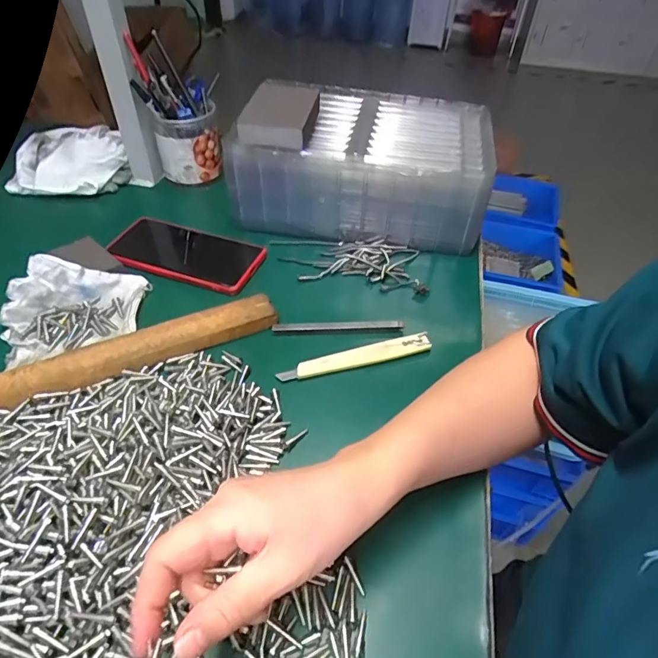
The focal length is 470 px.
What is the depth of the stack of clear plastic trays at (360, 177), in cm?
56.4
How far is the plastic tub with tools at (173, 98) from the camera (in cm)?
57.9
